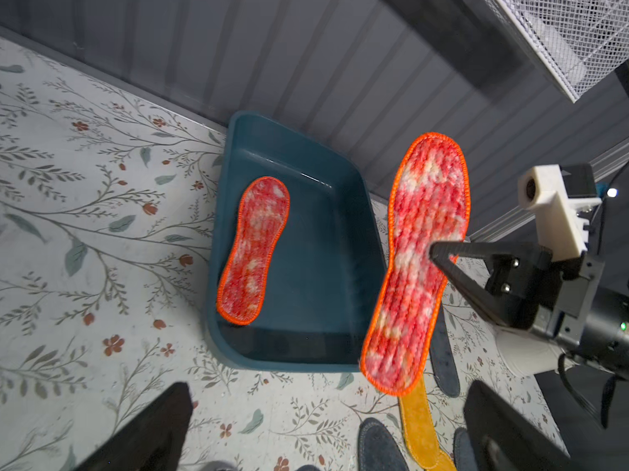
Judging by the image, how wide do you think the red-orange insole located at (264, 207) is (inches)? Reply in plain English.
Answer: Approximately 2 inches.
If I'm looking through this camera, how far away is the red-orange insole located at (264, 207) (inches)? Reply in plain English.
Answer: 16 inches, roughly.
